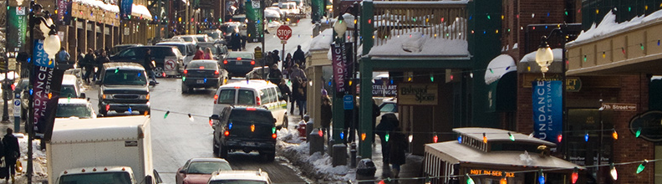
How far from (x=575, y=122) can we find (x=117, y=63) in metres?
25.4

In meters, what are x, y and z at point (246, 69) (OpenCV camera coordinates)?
(-4.15, -1.09, 71.07)

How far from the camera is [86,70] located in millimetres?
68611

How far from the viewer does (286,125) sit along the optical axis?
5436 centimetres

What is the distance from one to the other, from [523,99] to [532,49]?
1.36 metres

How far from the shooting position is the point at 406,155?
154 feet

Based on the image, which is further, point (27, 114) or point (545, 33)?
point (27, 114)

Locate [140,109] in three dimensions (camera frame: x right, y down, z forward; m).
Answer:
(-7.01, 0.66, 52.65)

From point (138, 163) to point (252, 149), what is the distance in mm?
14927

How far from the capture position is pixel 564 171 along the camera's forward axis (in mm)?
23493

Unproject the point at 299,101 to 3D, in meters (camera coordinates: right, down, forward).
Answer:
(-1.29, 0.40, 59.22)

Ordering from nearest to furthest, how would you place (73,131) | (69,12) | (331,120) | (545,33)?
1. (73,131)
2. (545,33)
3. (331,120)
4. (69,12)

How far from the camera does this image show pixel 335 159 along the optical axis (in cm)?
4265

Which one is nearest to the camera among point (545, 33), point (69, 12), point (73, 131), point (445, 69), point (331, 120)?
point (73, 131)

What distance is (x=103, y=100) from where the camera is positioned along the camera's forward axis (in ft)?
174

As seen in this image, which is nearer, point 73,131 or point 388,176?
point 73,131

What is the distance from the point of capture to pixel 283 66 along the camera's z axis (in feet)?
242

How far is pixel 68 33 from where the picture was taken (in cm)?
7564

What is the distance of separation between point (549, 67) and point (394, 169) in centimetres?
792

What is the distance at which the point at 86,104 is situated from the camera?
45395mm

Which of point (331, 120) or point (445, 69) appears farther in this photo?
point (331, 120)

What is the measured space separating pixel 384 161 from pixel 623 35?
1952cm

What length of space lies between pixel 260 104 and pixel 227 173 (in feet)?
66.2
